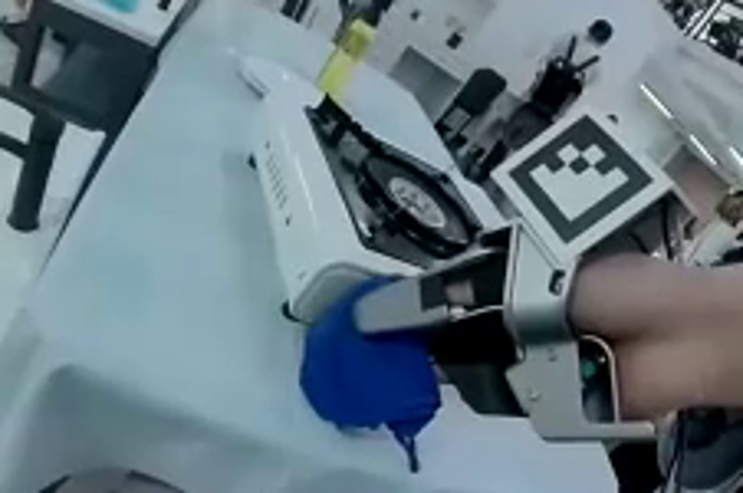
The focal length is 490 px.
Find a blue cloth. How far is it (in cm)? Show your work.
Position in the image: (359, 379)
Edges: (325, 416), (429, 353)
Span in the image = √((429 − 325)² + (416 − 353)²) = 122 px
Physical span ≈ 8.0 cm
Distance = focal length × physical span / span in the image = 490 × 8.0 / 122 = 32.1 cm
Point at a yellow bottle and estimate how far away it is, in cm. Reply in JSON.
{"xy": [359, 34], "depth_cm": 75.9}
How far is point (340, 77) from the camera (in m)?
0.798
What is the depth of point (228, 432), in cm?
29.2
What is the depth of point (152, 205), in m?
0.390
